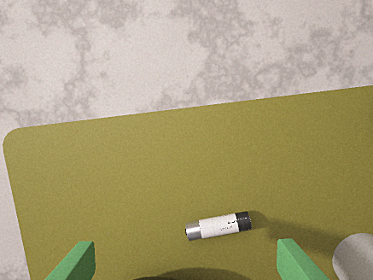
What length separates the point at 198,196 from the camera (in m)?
0.21

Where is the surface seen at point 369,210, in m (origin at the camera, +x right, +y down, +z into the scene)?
(0.147, 0.057, 0.205)

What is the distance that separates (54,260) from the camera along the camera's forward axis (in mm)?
218

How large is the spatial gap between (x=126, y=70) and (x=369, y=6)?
0.19 meters

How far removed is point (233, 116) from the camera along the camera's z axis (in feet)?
0.65

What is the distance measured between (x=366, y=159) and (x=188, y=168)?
0.461ft

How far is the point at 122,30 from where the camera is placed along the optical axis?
0.636 feet

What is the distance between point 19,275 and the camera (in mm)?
222

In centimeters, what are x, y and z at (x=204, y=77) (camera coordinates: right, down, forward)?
(1.4, -4.8, 19.6)

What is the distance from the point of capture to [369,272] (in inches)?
6.56

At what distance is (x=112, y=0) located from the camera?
0.628 ft

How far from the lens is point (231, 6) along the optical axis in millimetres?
189

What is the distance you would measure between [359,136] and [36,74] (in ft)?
0.83

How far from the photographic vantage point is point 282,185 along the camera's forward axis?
204mm

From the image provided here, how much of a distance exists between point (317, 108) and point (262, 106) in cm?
4.2

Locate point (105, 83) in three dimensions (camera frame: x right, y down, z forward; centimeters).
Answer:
(-6.3, -4.4, 19.9)

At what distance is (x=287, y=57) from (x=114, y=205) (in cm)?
17.9
